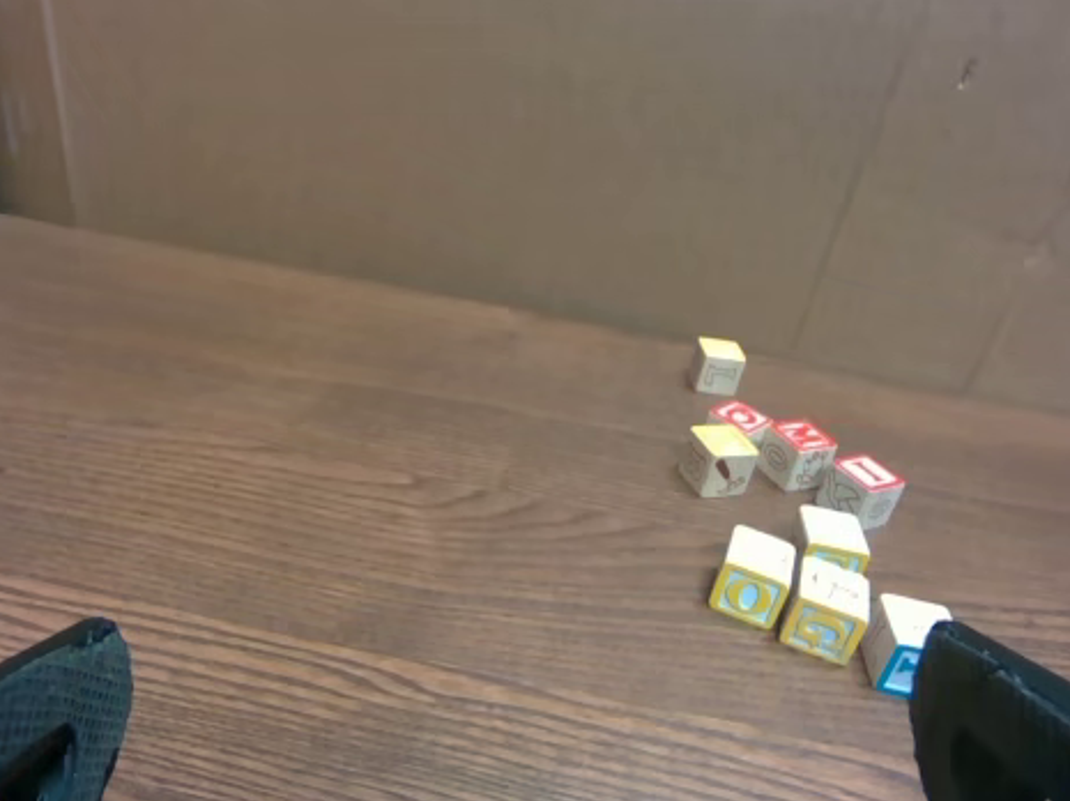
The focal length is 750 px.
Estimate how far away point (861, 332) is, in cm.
59.8
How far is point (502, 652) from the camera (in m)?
0.31
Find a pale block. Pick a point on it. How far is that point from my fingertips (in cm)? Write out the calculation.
Where the fingertips would meet: pixel (505, 662), depth ≈ 9.5 cm
Pale block: pixel (751, 588), depth ≈ 33.6 cm
Ahead = object depth - fingertip depth = 33.6 - 9.5 = 24.1 cm
Right of the fingertips ≈ 10.8 cm
Down from the fingertips ≈ 5.2 cm
Distance = √(ahead² + right² + down²) = √(24.1² + 10.8² + 5.2²) = 26.9 cm
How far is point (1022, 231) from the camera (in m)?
0.54
